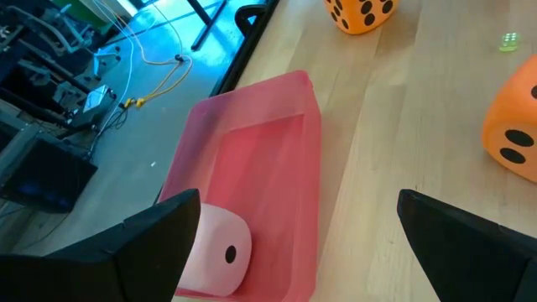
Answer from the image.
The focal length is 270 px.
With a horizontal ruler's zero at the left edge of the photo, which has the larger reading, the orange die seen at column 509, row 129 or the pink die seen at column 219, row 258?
the orange die
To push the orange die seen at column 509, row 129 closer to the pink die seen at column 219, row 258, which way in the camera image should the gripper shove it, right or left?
left
